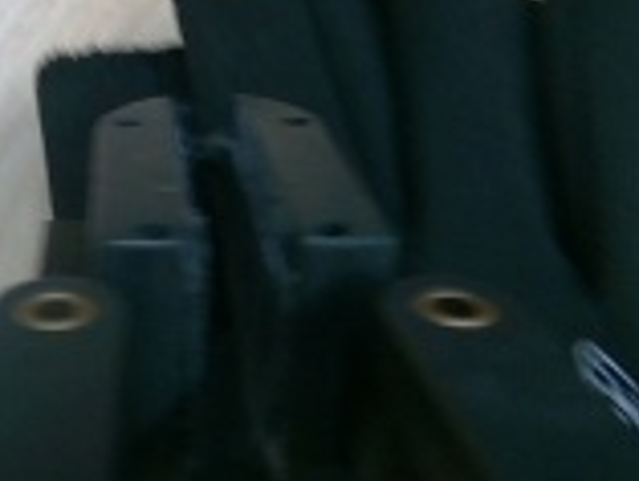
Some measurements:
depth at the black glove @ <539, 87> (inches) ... 6
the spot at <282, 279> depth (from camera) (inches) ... 3
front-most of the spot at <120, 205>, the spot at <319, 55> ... spot at <120, 205>
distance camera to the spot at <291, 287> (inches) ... 3
